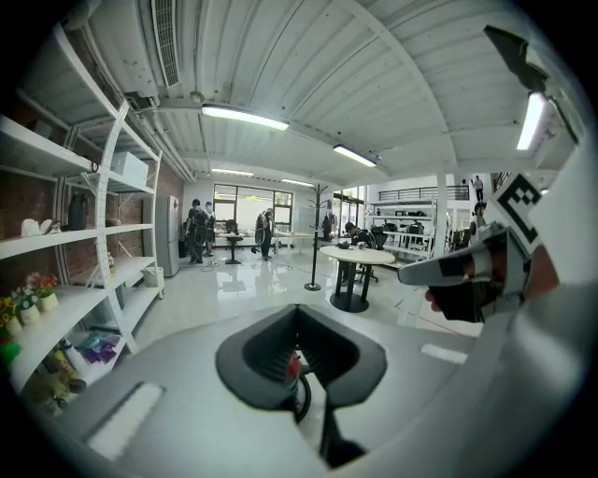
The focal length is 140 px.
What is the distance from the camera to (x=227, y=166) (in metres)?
3.817

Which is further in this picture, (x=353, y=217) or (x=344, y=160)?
(x=353, y=217)

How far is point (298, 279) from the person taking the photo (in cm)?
255.5

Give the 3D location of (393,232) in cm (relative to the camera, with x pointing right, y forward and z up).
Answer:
(232.5, 304.8, 23.6)

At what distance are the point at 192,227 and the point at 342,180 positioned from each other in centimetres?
487.8

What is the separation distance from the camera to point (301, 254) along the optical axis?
4.777m

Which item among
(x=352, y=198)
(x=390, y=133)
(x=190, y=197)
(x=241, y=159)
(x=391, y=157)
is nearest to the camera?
(x=390, y=133)

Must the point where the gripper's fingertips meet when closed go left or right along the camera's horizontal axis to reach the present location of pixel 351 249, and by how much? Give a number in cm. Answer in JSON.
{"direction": "right", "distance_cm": 72.1}

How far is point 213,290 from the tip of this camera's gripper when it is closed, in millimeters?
2220

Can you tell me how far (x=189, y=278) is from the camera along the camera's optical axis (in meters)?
2.112

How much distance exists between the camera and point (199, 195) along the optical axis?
13.835ft

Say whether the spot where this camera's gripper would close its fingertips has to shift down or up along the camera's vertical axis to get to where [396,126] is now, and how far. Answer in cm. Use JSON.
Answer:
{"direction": "up", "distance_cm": 194.7}

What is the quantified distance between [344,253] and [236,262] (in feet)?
8.651

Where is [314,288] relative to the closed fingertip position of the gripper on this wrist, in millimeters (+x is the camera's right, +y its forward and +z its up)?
(255, 2041, -674)

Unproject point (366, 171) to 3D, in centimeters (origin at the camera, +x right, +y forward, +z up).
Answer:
(201.5, 364.8, 208.8)

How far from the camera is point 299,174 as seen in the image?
4.036 m

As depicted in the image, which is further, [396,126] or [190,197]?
[190,197]

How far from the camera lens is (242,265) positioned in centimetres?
317.0

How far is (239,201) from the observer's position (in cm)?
474.3

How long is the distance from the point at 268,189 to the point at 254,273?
3.416 meters

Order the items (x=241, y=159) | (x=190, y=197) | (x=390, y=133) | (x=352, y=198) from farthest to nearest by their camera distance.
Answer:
(x=352, y=198)
(x=190, y=197)
(x=241, y=159)
(x=390, y=133)

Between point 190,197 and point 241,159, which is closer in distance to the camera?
point 241,159

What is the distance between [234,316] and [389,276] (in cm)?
302.0

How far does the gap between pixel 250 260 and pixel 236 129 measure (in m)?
3.039

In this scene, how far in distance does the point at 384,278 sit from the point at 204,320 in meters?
3.149

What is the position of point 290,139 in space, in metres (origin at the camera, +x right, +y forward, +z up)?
(-0.151, 2.496, 2.088)

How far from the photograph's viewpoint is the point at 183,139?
212.5 cm
